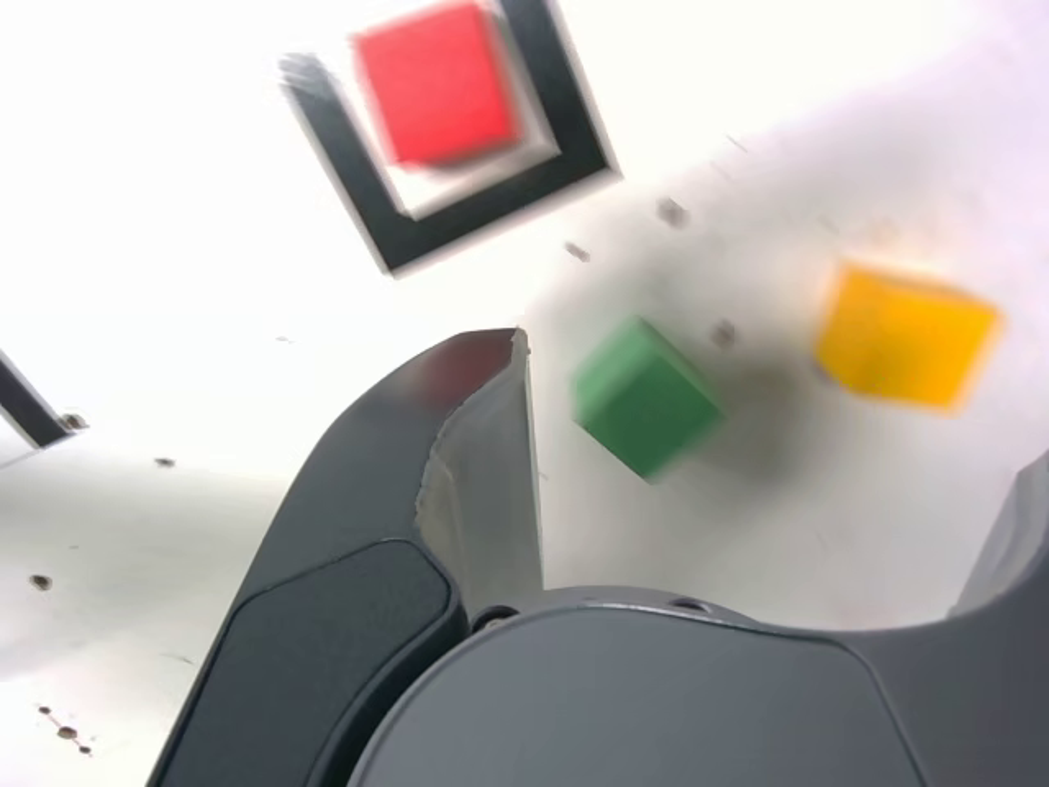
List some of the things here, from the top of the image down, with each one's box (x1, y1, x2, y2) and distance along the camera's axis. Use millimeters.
red cube: [356, 3, 518, 164], 191 mm
yellow cube: [816, 264, 998, 408], 223 mm
green cube: [575, 320, 721, 477], 232 mm

